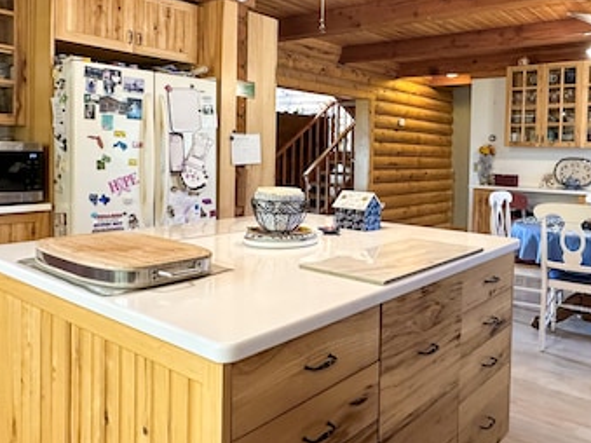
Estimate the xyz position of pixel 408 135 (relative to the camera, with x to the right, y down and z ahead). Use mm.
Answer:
(1697, -1287, 8018)

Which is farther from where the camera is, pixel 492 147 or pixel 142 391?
pixel 492 147

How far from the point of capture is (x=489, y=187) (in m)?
6.50

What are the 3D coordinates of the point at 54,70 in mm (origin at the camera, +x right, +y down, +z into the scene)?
(-1340, -851, 3143)

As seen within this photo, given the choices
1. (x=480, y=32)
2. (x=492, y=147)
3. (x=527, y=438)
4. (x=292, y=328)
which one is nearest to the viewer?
(x=292, y=328)

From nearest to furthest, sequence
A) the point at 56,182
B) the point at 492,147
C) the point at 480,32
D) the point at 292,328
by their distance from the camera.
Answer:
the point at 292,328 → the point at 56,182 → the point at 480,32 → the point at 492,147

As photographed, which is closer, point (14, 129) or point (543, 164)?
point (14, 129)

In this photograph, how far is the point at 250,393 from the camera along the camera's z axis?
1.01 meters

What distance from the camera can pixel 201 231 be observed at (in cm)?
216

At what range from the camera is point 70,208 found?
3.12 meters

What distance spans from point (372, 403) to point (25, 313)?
0.94 metres

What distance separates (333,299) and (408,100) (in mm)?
7231

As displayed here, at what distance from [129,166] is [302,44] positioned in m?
3.55

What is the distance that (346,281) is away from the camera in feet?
4.51

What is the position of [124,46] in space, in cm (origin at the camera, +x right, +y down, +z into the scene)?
(-106, -110, 348)

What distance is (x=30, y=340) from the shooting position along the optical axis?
1510 mm

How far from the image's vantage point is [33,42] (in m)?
3.27

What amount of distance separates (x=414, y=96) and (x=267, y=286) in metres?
7.31

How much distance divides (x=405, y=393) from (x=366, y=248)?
51 cm

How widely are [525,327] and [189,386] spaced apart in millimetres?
3543

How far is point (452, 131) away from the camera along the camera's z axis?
9124 millimetres

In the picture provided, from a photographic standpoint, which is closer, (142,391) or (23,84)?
(142,391)

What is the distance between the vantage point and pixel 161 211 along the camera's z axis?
345 centimetres
